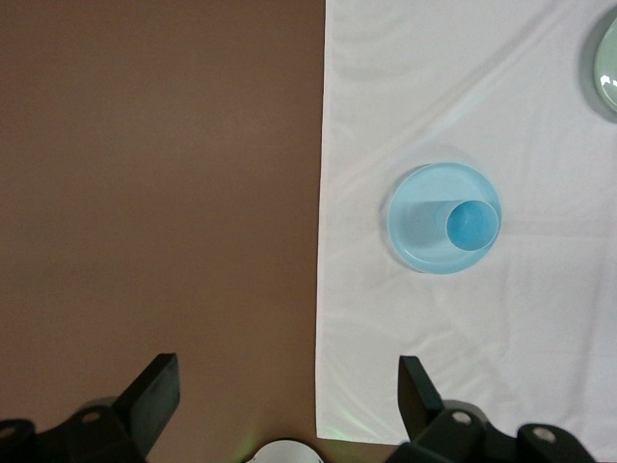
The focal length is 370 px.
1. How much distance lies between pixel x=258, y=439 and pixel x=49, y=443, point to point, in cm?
Around 69.9 cm
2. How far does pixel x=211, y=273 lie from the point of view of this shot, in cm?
Around 65.3 cm
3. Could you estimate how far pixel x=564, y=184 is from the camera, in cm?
Around 60.5 cm
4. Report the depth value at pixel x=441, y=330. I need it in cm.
Around 65.9 cm
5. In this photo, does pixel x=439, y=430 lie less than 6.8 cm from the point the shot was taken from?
No
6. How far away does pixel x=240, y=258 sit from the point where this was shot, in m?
Around 0.646 m
